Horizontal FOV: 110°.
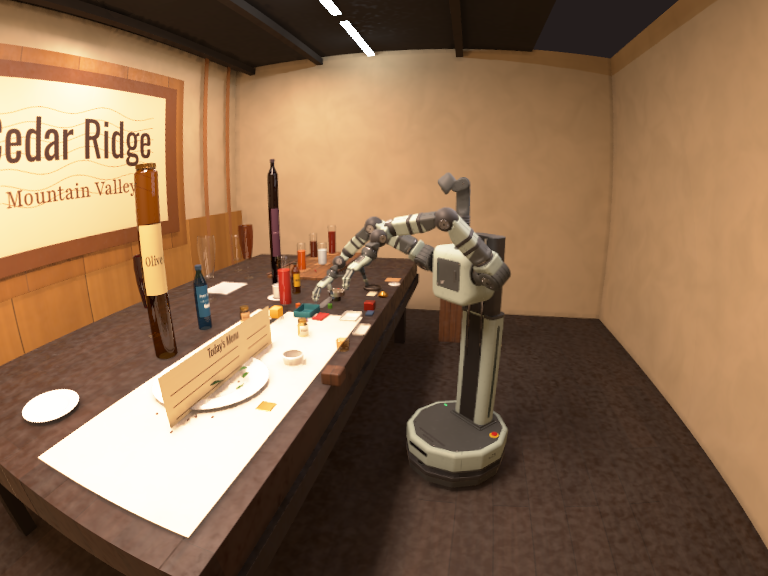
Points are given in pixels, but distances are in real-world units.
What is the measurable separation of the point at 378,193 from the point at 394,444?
2.932 metres

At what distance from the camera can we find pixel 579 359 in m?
3.179

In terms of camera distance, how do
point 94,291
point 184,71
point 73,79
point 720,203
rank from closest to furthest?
1. point 720,203
2. point 73,79
3. point 94,291
4. point 184,71

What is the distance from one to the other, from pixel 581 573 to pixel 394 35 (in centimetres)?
435.0

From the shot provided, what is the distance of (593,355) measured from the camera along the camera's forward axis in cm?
323.9

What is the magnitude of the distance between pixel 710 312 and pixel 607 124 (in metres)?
2.601

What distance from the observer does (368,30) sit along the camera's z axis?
10.749ft

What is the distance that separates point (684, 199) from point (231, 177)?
4727 millimetres

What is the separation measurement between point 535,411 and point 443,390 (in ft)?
2.227

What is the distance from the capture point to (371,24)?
10.249 ft

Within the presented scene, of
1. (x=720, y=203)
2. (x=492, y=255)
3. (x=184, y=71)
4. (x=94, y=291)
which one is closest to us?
(x=492, y=255)

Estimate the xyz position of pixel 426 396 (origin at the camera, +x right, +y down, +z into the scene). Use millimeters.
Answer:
(297, 757, 2702)

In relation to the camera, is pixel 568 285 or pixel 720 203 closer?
pixel 720 203

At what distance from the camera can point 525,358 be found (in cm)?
325.6

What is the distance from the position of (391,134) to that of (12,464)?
424.5cm

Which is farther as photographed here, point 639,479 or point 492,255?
point 639,479

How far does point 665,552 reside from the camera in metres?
1.171

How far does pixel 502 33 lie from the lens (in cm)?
317.5

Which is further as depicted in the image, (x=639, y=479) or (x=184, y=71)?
(x=184, y=71)

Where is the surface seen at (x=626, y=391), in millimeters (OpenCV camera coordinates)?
(1848, 789, 2581)

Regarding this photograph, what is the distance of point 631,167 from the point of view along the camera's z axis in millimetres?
3222

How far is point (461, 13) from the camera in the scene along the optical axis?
2.803 m

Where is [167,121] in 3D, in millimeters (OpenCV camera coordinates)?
(-2055, -1581, 3172)
